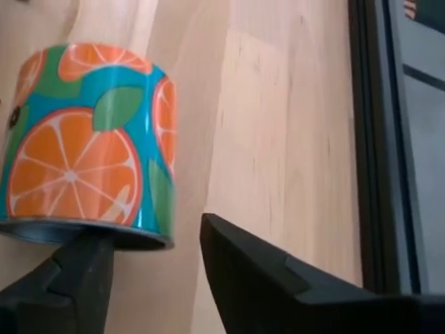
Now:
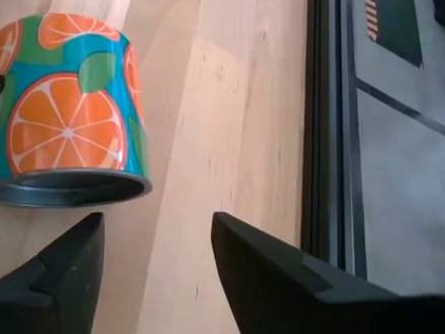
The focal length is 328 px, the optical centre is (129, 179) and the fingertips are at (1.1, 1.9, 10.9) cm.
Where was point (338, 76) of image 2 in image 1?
[390, 59]
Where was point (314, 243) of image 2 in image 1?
[377, 243]
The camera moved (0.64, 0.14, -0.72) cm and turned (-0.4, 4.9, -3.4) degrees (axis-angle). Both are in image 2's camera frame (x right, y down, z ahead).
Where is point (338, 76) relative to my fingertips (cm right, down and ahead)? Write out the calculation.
In image 1: (390, 59)
Lens distortion: small
With the camera's turn undone = (390, 59) rotated by (0.4, -4.9, 3.4) degrees = (354, 78)
Shift in x = 354 - 338 = 16 px
Pixels from centre = 354 - 129 = 225 px
Depth = (focal length × move right - pixels from centre × move ahead) / shift = (328 × 0.64 - 225 × (-0.72)) / 16 = (209.92 - (-162)) / 16 = 371.92 / 16 = 23.2 cm
Right of the camera ≈ 15.0 cm
Down from the camera ≈ -7.4 cm
Offset = (right, down, depth) - fingertips = (15.0, -7.4, 23.2) - (1.1, 1.9, 10.9) = (13.9, -9.3, 12.3) cm
Between the fingers? no
